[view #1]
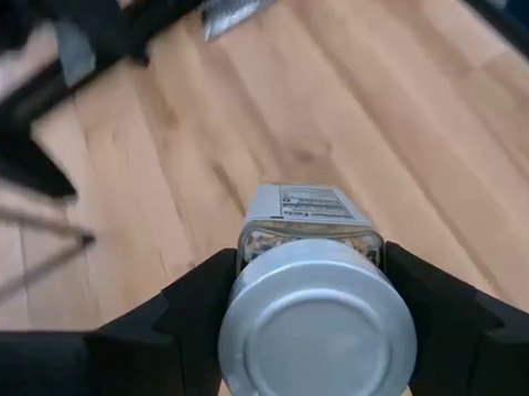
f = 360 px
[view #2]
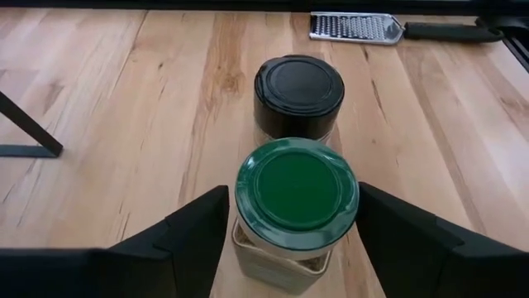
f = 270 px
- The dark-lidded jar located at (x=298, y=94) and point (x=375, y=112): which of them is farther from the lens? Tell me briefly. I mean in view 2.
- Point (x=375, y=112), by depth.
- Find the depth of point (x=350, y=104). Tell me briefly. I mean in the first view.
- It's 36.0 cm away.
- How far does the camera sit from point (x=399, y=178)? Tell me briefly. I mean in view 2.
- The camera is 22.0 cm from point (x=399, y=178).
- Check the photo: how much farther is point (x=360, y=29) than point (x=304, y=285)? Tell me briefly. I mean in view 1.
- Approximately 31.2 cm.
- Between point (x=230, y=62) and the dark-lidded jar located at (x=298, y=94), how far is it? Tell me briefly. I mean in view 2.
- It's about 19.6 cm.
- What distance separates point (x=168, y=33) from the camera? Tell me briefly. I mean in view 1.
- Roughly 49.7 cm.
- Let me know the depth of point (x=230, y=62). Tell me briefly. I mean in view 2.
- That's 29.8 cm.
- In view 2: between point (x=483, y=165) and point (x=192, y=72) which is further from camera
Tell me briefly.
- Point (x=192, y=72) sits farther back.
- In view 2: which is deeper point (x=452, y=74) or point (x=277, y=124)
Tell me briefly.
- The farther one is point (x=452, y=74).
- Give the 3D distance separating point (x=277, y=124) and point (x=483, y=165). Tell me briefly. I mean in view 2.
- I get 21.0 cm.
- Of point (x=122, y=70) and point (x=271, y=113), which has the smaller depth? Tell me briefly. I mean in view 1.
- Point (x=271, y=113), by the look of it.
